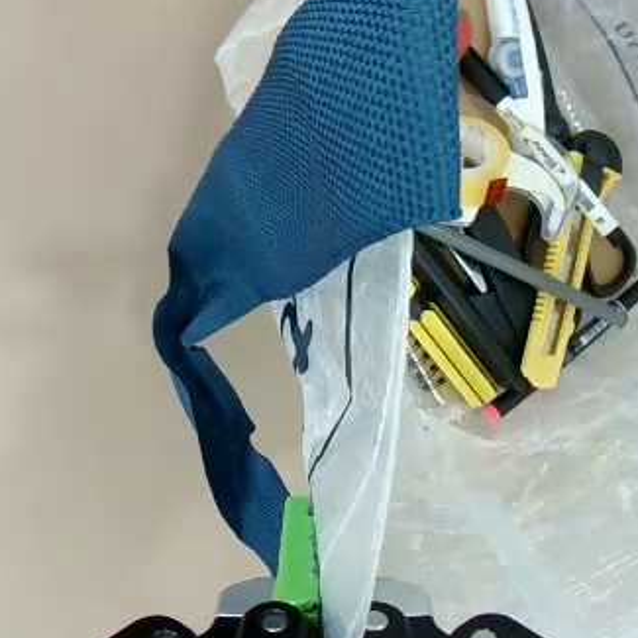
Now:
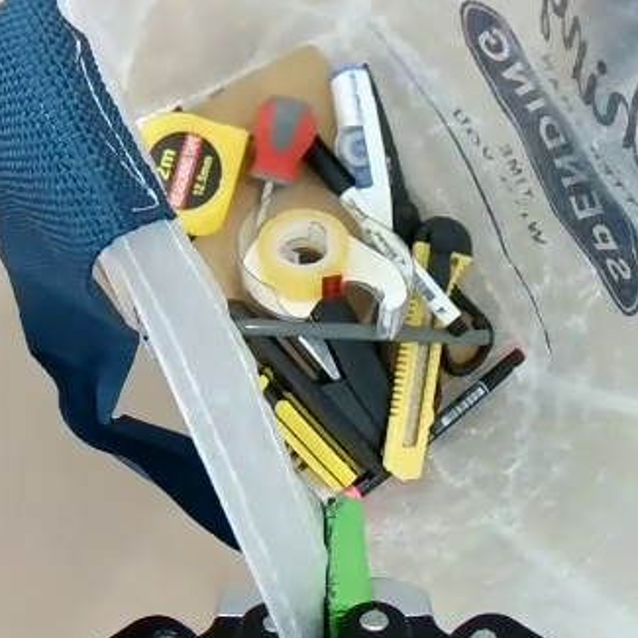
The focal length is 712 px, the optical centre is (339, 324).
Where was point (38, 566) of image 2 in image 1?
[179, 452]
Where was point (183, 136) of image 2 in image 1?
out of view
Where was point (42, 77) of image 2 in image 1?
moved
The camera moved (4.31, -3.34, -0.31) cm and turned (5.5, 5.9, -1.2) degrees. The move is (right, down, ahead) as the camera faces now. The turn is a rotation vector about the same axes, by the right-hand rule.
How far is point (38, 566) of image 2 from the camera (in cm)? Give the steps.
Same point in image 1: (179, 452)
Lens distortion: too large to triangulate
Depth: about 36.2 cm
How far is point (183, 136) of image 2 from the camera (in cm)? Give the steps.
Same point in image 1: out of view, so can't triangulate
Depth: about 32.1 cm
